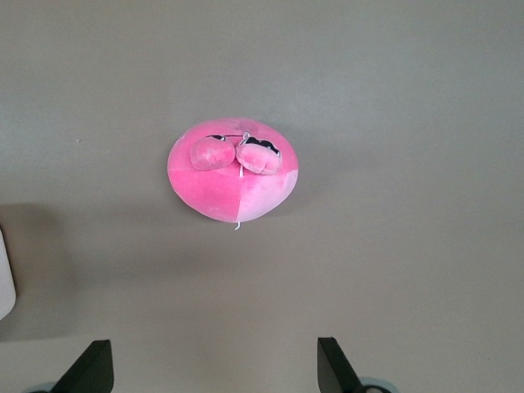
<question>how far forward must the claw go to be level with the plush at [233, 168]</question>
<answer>278 millimeters.</answer>
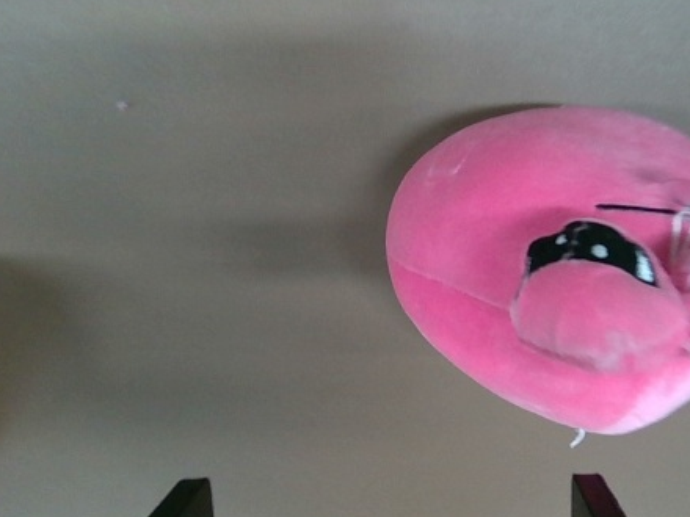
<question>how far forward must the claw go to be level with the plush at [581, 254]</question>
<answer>41 millimeters.</answer>
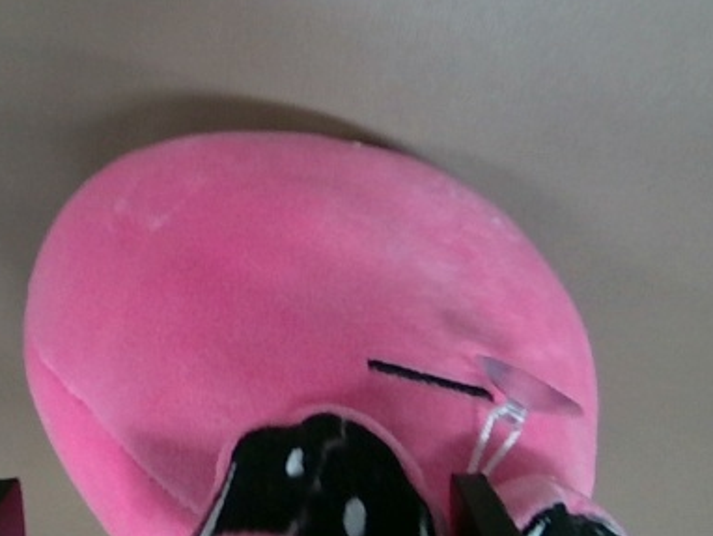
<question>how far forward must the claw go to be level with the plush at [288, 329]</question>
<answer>24 millimeters.</answer>
